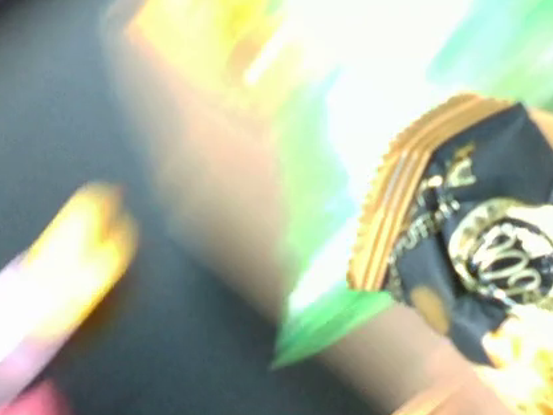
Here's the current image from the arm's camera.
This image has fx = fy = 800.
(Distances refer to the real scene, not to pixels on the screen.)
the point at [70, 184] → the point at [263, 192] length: 128 millimetres
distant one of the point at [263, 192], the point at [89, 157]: the point at [89, 157]
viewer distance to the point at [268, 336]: 397 millimetres
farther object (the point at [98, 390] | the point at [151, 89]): the point at [151, 89]
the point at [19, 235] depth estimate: 444 millimetres
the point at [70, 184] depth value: 454 millimetres
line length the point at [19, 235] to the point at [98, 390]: 102 millimetres
